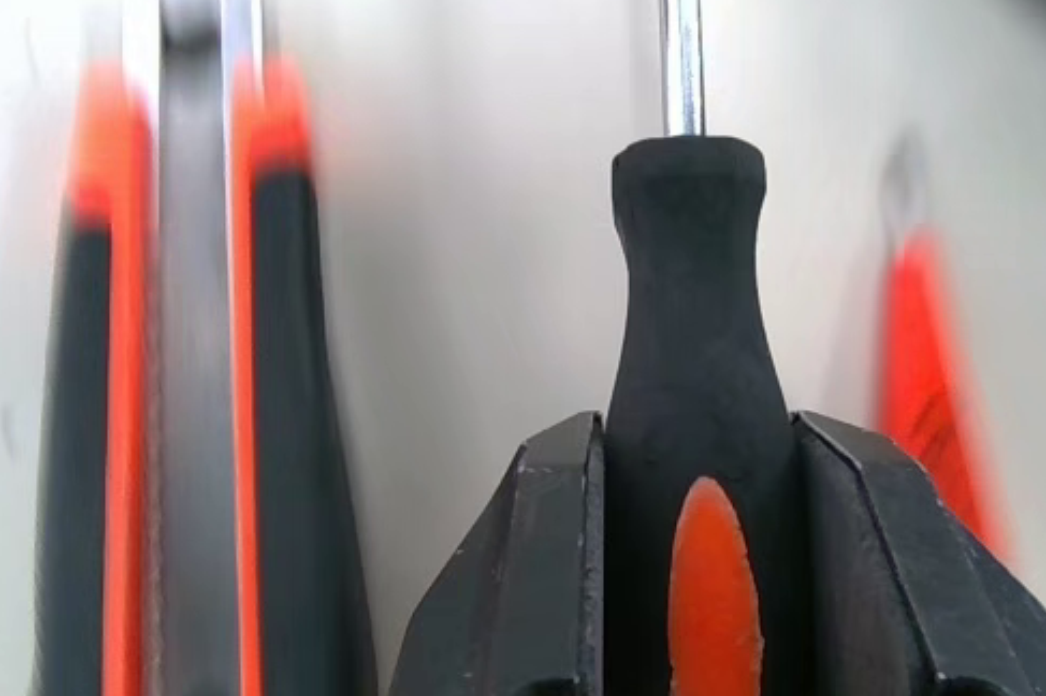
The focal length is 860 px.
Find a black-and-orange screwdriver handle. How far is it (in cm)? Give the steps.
Location: (301, 589)
Edge pixels: (238, 486), (347, 484)
Size in pixels = √((347 − 238)² + (486 − 484)²) = 109 px
True size ≈ 1.3 cm
Depth = focal length × true size ÷ size in pixels = 860 × 1.3 ÷ 109 = 10.3 cm
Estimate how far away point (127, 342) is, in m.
0.111
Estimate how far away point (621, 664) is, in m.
0.080
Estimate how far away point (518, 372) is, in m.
0.125
